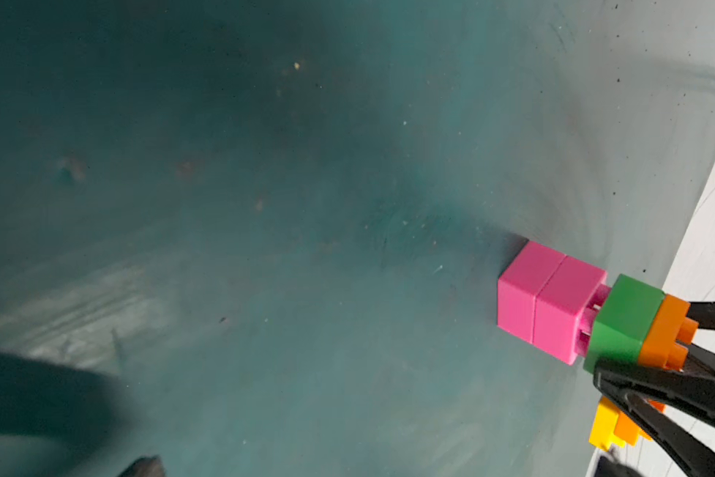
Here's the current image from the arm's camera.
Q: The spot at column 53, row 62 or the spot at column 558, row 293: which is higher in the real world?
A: the spot at column 558, row 293
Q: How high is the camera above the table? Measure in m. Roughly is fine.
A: about 0.08m
